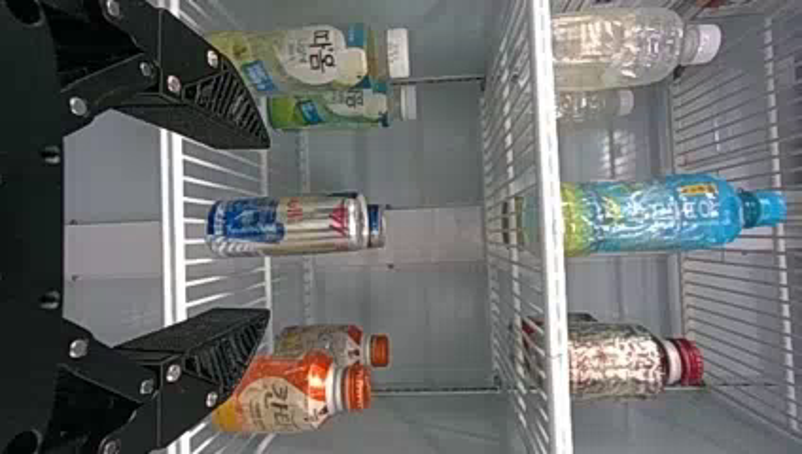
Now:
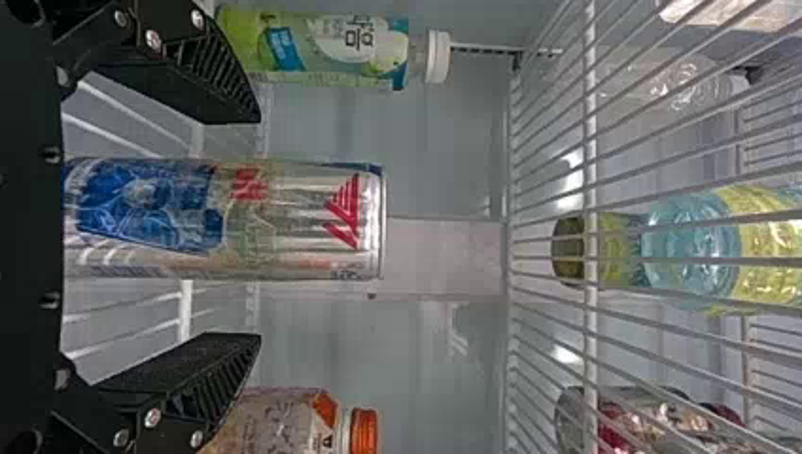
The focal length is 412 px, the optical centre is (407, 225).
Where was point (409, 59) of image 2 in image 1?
[388, 109]
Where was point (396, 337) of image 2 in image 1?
[409, 294]
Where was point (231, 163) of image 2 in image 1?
[285, 198]
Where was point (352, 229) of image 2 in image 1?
[342, 226]
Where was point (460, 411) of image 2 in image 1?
[459, 344]
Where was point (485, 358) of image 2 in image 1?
[475, 306]
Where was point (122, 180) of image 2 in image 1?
[238, 211]
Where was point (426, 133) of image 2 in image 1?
[420, 144]
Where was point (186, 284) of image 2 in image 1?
[267, 262]
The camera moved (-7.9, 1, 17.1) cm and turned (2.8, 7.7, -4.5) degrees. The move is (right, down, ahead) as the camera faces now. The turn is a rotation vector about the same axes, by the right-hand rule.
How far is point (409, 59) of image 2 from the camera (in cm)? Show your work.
Same point in image 1: (388, 109)
Lens distortion: small
Corrected for the turn = (388, 109) rotated by (-2.8, -7.7, 4.5) degrees = (341, 126)
Parallax in x = 341 - 409 = -68 px
Pixels from centre = 341 - 407 = -66 px
Depth = (focal length * move right - pixels from centre * move ahead) / parallax = (412 * (-7.9) - (-66) * 17.1) / (-68) = (-3254.8 - (-1128.6)) / (-68) = -2126.2 / (-68) = 31.3 cm
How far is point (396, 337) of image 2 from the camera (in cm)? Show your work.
Same point in image 1: (409, 294)
Lens distortion: small
Corrected for the turn = (409, 294) rotated by (-2.8, -7.7, 4.5) degrees = (347, 313)
Parallax in x = 347 - 396 = -49 px
Pixels from centre = 347 - 407 = -60 px
Depth = (focal length * move right - pixels from centre * move ahead) / parallax = (412 * (-7.9) - (-60) * 17.1) / (-49) = (-3254.8 - (-1026)) / (-49) = -2228.8 / (-49) = 45.5 cm
